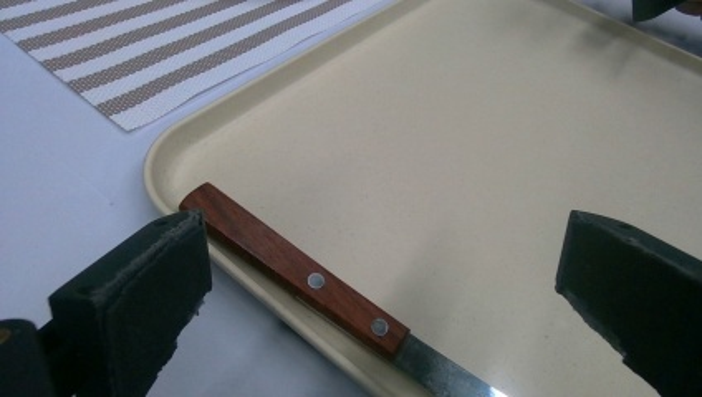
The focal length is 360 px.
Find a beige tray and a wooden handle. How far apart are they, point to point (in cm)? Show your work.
Beige tray: pixel (484, 114), depth: about 22.3 cm
Wooden handle: pixel (237, 229), depth: about 13.6 cm
Offset across the image: about 14.1 cm
Depth offset = 22.3 - 13.6 = 8.7 cm
Distance = sqrt(offset across the image^2 + depth offset^2) = sqrt(14.1^2 + 8.7^2) = 16.6 cm
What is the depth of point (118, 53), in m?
0.199
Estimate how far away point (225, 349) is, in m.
0.124
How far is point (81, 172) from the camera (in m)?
0.153
